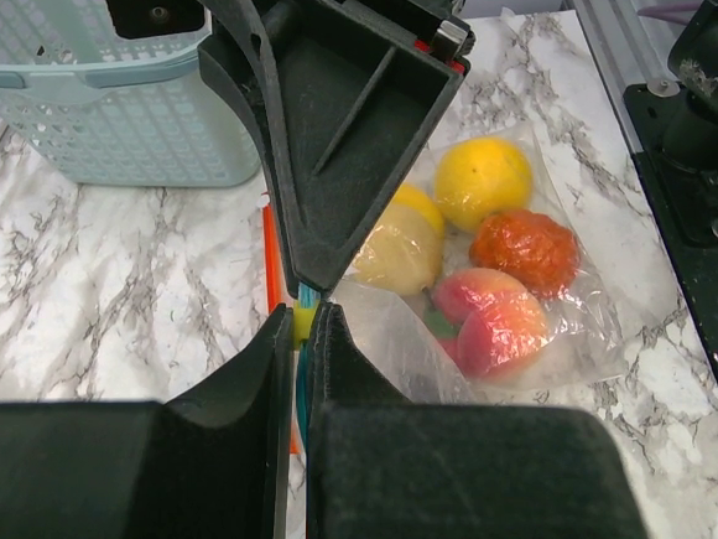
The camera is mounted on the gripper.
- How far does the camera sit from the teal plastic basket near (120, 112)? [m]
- 0.406 meters or so.
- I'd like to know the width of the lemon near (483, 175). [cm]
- Approximately 8.0 centimeters.
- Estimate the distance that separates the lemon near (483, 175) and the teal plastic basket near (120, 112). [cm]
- My estimate is 30.4 centimeters.
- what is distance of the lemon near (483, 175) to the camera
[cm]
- Looks like 38.3 centimeters.
